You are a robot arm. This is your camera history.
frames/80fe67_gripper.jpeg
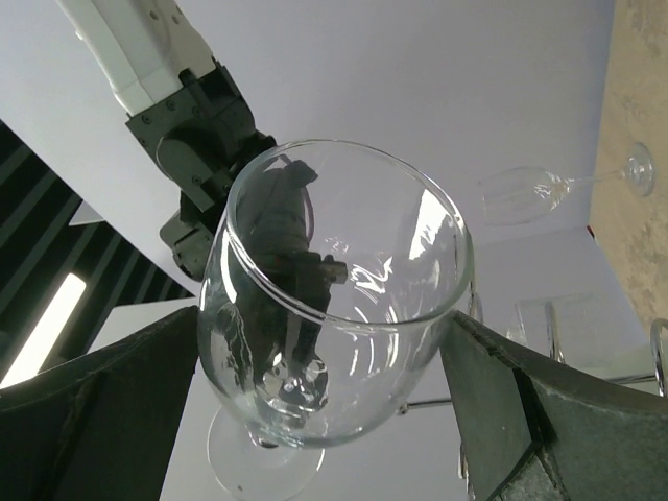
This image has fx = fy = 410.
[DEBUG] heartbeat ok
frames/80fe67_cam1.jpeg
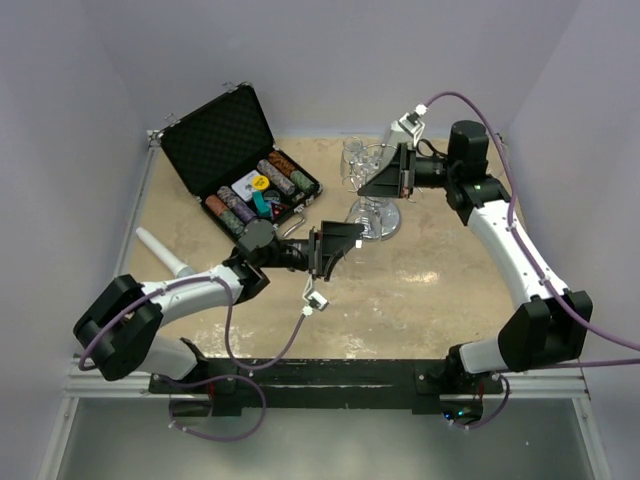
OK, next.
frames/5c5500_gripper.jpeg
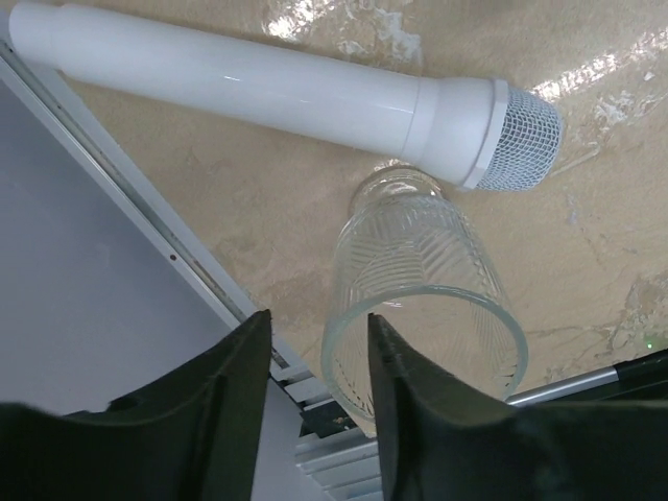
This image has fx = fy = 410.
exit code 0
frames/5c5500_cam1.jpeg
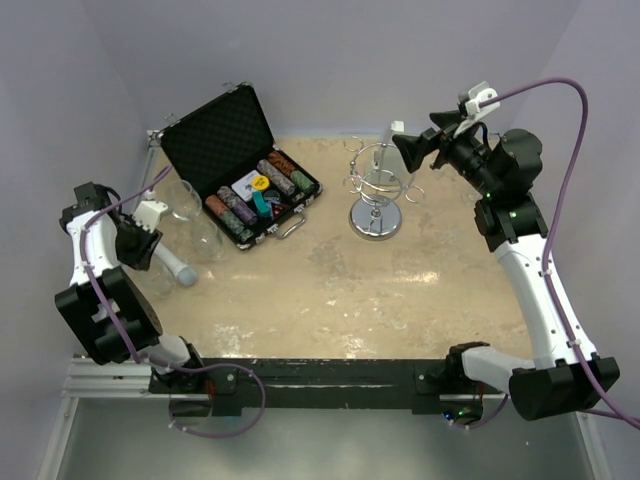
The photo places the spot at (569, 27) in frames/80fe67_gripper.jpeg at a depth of 0.542 meters.
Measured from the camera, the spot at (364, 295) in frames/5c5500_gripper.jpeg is 0.137 meters away.
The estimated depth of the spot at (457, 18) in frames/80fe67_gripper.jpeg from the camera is 0.548 meters.
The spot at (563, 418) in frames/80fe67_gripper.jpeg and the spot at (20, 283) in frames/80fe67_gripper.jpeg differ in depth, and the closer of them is the spot at (563, 418) in frames/80fe67_gripper.jpeg.
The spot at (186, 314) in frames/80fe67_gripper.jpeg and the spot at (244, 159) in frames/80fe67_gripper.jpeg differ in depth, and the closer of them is the spot at (186, 314) in frames/80fe67_gripper.jpeg.
